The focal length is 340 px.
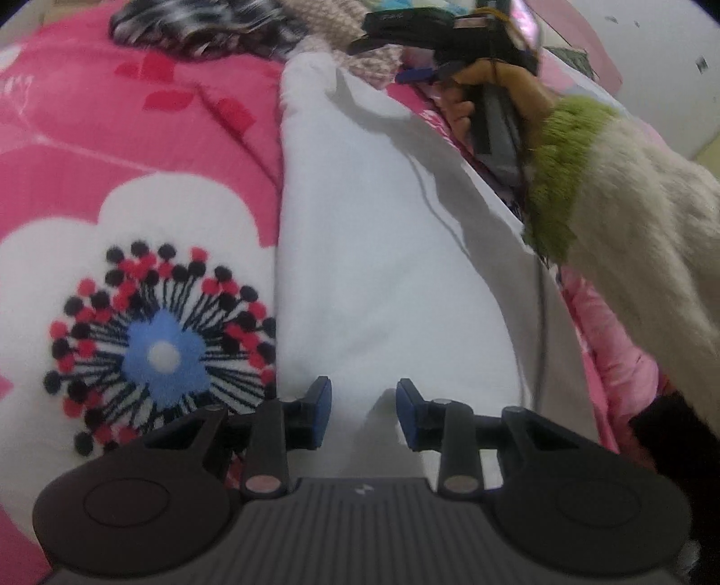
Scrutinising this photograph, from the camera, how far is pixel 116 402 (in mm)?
116

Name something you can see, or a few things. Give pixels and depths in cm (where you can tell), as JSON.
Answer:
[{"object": "fuzzy green-cuffed sleeve", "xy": [567, 180], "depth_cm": 16.5}, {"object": "pink flowered bedspread", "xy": [90, 156]}]

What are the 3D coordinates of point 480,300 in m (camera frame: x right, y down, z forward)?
(0.085, -0.005, 0.234)

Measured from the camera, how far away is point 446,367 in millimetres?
191

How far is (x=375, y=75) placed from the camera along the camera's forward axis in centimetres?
39.4

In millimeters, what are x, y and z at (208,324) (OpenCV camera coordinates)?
(-78, 9, 158)

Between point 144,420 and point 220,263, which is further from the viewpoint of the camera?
point 220,263

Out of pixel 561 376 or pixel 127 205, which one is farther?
pixel 561 376

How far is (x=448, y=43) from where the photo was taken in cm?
22.1

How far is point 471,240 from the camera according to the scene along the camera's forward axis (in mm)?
267

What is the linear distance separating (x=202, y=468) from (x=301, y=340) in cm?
10.2

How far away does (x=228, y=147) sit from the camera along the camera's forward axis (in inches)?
8.94

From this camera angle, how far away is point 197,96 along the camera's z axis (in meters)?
0.242

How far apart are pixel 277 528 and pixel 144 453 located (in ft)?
0.128

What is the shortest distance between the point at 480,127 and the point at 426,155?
8.8 centimetres

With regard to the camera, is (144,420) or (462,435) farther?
(144,420)

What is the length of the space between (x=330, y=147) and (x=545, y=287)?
22.7 cm

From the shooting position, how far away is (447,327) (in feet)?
0.676
